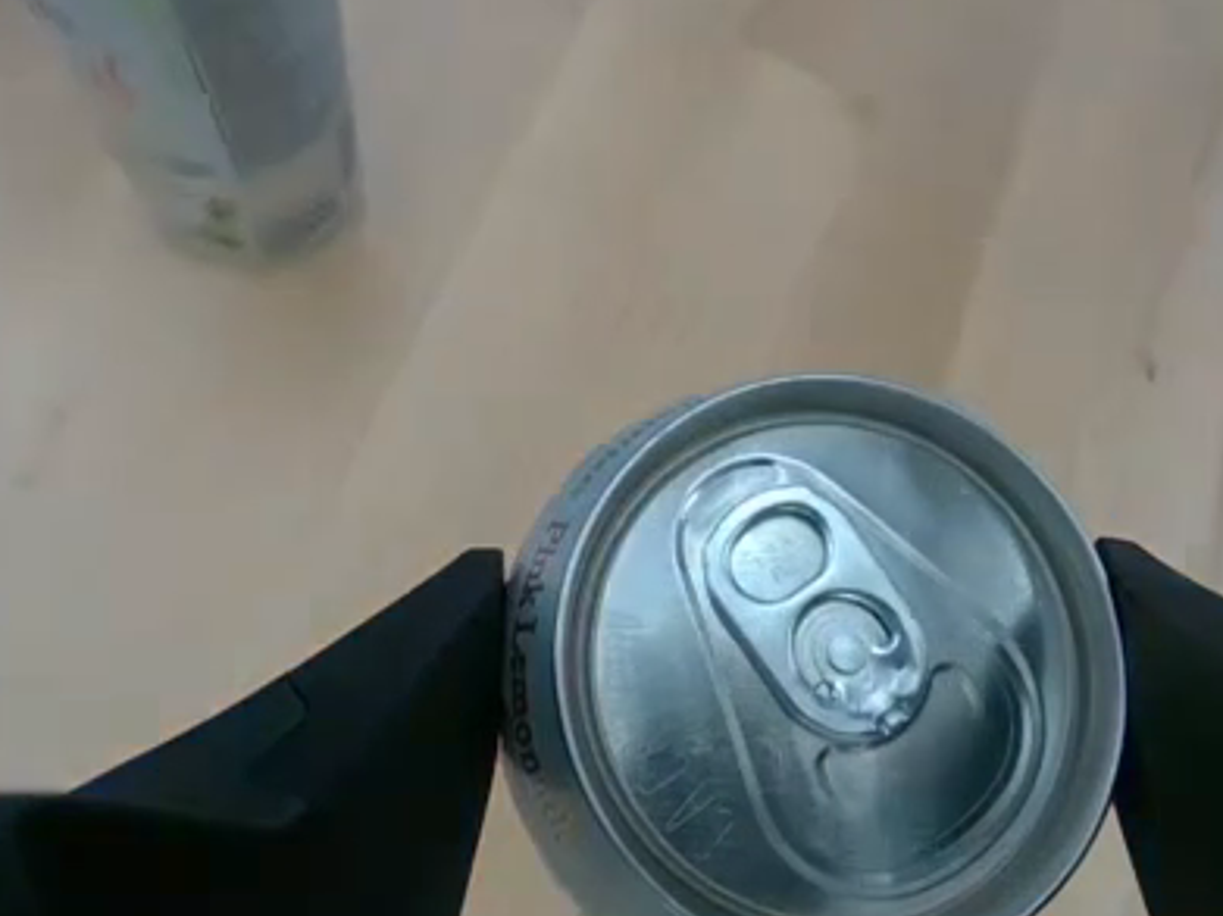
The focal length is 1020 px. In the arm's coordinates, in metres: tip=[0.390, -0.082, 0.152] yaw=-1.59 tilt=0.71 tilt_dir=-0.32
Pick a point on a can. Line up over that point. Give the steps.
Can: at (817, 676)
Where the gripper would land: (762, 593)
Offset right in the picture: about 0.001 m
Offset up in the picture: about -0.010 m
Picture right, in the arm's axes = (cos(yaw), sin(yaw)) = (cos(-1.59), sin(-1.59)) = (-0.019, -1.000)
Picture up, in the arm's axes = (-sin(yaw), cos(yaw)) = (1.000, -0.019)
Move = offset right * picture right + offset up * picture up = 0.001 * (-0.019, -1.000) + (-0.010) * (1.000, -0.019) = (-0.010, -0.001) m
New position = tip + move = (0.390, -0.082) + (-0.010, -0.001) = (0.380, -0.083) m
Distance to move = sqrt((-0.010)^2 + (-0.001)^2) = 0.010 m
Lined up to begin with (within 0.02 m)? 0.010 < 0.02, so yes
